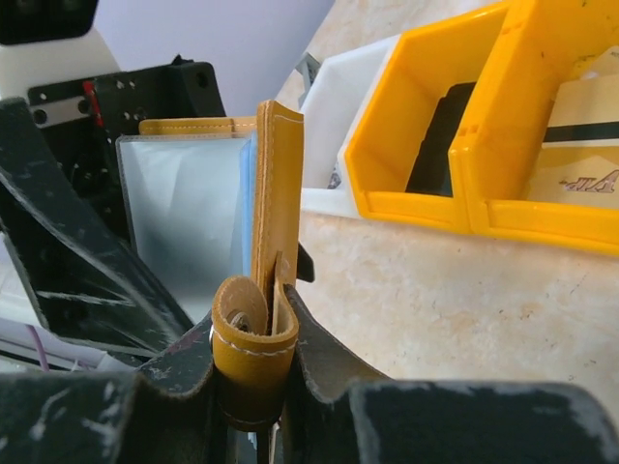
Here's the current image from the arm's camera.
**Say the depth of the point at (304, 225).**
53.0cm

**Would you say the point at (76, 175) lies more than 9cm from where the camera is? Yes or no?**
yes

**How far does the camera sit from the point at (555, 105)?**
32.9cm

